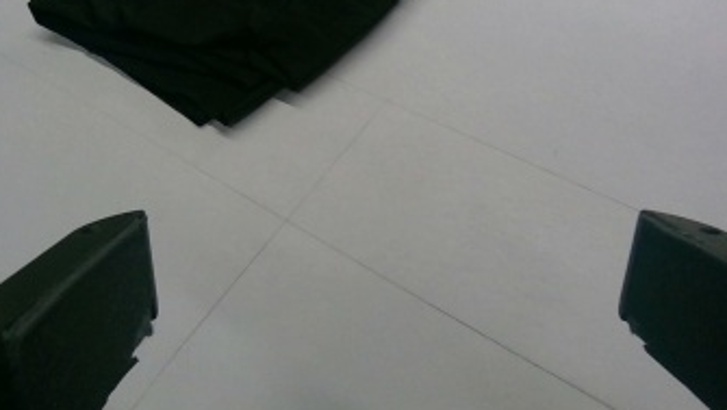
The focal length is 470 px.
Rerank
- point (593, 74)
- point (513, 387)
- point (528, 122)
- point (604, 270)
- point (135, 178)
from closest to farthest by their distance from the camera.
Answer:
point (513, 387) < point (604, 270) < point (135, 178) < point (528, 122) < point (593, 74)

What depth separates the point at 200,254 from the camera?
0.212m

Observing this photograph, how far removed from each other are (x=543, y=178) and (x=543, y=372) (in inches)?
3.74

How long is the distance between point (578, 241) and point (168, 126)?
0.710ft

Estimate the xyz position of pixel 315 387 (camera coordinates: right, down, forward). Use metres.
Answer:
(-0.019, 0.071, 0.183)

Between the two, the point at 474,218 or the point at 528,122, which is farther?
the point at 528,122

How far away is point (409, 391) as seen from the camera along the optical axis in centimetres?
18.3

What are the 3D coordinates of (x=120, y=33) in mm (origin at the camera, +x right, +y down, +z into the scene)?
(-148, -104, 277)

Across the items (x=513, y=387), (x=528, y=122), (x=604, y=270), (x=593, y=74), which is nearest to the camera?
(x=513, y=387)

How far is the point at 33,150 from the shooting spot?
0.800 feet

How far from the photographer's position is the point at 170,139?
0.249 m

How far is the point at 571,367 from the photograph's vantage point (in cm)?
18.9

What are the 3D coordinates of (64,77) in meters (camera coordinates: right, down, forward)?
(-0.182, -0.078, 0.275)

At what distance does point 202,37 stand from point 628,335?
0.263 m

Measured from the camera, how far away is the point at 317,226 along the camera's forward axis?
22.1 cm

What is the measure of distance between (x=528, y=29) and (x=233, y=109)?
0.192 meters

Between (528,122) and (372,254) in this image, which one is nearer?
(372,254)

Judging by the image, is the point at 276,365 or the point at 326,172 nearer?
the point at 276,365

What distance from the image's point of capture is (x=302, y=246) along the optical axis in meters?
0.216

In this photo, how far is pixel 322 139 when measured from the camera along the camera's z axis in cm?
25.0

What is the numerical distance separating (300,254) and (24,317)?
16.0 cm

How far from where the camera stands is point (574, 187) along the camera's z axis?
0.773ft

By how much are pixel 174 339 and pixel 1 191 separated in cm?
12.8
